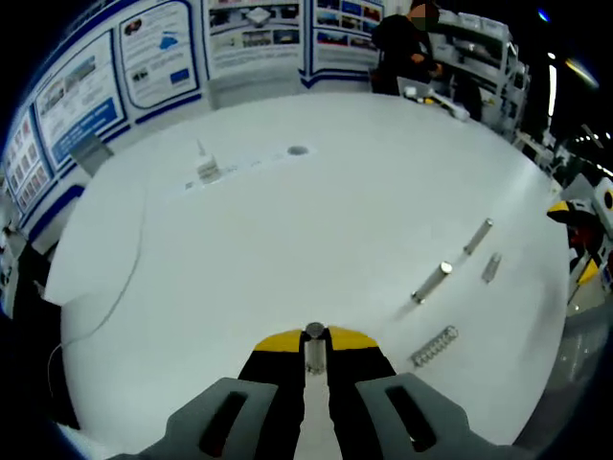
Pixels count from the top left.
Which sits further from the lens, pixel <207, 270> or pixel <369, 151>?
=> Pixel <369, 151> sits farther back.
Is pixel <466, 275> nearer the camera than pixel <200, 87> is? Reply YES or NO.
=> YES
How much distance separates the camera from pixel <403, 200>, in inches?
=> Depth: 10.8 inches.
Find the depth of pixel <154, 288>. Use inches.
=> 7.0 inches.
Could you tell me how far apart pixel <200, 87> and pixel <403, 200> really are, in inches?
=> Roughly 76.5 inches.
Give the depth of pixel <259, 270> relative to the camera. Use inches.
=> 7.9 inches, roughly.
